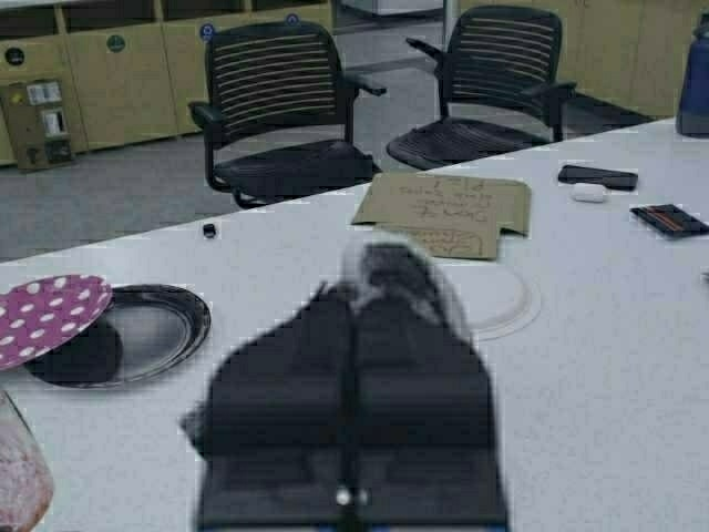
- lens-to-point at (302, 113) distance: 2.05m.
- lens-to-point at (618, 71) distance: 3.91m.
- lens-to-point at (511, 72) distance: 2.13m.
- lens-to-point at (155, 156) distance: 3.61m.
